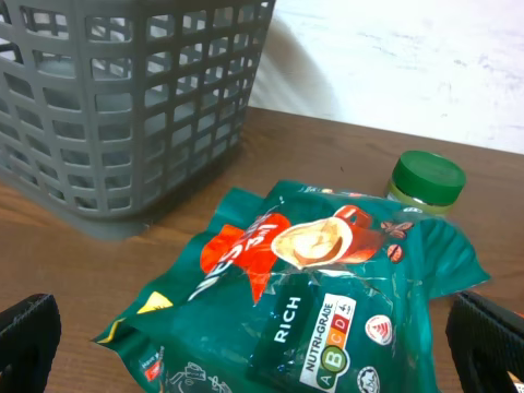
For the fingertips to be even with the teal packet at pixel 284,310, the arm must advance 0.070 m.
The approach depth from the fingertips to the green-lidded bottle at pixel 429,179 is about 0.234 m.
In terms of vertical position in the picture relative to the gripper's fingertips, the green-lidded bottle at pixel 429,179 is further up.
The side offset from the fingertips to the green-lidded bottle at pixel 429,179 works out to 0.158 m right.
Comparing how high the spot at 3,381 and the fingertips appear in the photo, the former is lower.
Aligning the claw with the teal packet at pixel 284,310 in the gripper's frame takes 0.013 m right and 0.059 m down.
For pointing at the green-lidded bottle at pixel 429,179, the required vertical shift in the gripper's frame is down.
